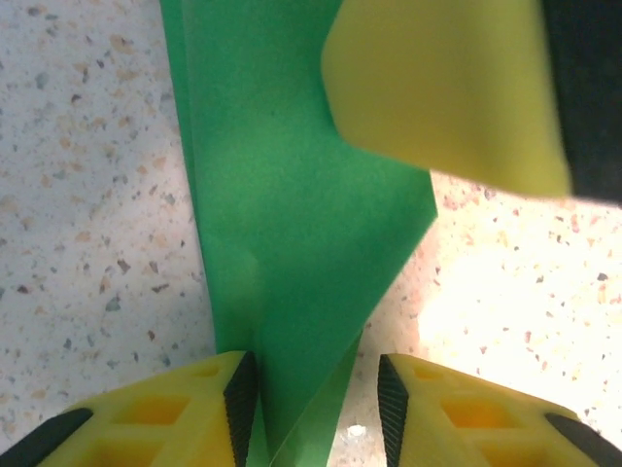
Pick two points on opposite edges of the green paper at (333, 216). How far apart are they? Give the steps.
True size ≈ 5.8 cm
Edges: (200, 239), (432, 200)
Size in the image = sqrt((432 - 200)^2 + (239 - 200)^2) = 235 px
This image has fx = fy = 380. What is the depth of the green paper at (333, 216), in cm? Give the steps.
Distance = focal length * true size / size in the image = 380 * 5.8 / 235 = 9.4 cm
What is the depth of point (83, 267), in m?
0.090
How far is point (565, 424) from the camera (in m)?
0.060
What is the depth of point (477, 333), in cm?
10.0
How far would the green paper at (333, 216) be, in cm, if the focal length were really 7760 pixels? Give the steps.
Distance = focal length * true size / size in the image = 7760 * 5.8 / 235 = 191.5 cm
